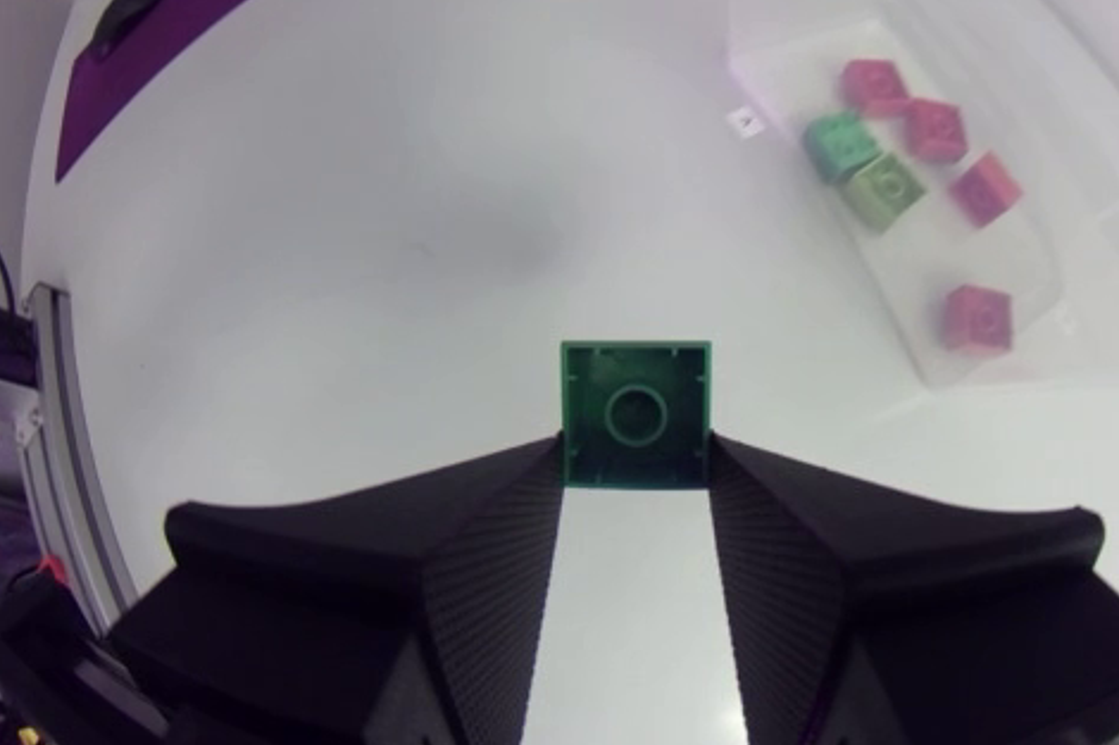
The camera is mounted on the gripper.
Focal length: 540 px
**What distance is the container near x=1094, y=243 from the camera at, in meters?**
The depth of the container near x=1094, y=243 is 0.106 meters.

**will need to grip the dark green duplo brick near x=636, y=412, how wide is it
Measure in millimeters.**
The width across the dark green duplo brick near x=636, y=412 works out to 29 millimeters.

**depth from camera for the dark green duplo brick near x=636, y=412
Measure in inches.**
In this image, the depth of the dark green duplo brick near x=636, y=412 is roughly 4.2 inches.

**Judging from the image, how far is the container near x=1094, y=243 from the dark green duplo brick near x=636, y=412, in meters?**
The direct distance between the container near x=1094, y=243 and the dark green duplo brick near x=636, y=412 works out to 0.126 meters.

